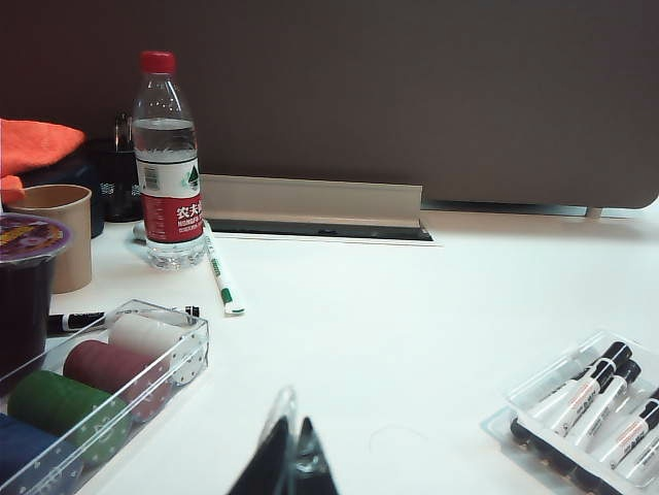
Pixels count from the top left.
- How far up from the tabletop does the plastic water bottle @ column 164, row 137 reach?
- about 218mm
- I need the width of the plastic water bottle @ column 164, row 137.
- about 58mm
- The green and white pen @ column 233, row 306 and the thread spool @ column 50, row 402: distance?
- about 190mm
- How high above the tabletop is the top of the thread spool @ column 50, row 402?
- about 40mm
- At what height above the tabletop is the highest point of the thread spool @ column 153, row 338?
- about 41mm
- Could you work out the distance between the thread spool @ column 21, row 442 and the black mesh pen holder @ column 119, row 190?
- about 460mm
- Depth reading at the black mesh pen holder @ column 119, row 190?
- about 649mm
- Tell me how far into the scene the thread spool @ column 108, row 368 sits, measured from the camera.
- about 310mm
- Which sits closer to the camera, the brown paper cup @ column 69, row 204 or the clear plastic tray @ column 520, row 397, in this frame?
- the clear plastic tray
